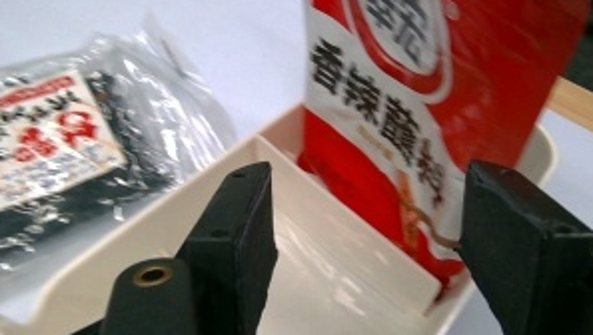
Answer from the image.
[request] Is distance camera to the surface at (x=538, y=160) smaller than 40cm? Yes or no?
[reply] yes
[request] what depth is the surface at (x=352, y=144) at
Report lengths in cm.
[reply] Its depth is about 23.5cm.
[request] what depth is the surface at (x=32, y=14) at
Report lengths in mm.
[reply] Looks like 397mm.
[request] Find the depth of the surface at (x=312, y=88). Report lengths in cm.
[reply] About 24.6cm from the camera.
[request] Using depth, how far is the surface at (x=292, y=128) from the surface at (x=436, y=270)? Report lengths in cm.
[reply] 12.6cm
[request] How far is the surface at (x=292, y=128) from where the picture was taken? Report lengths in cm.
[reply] Roughly 27.7cm.
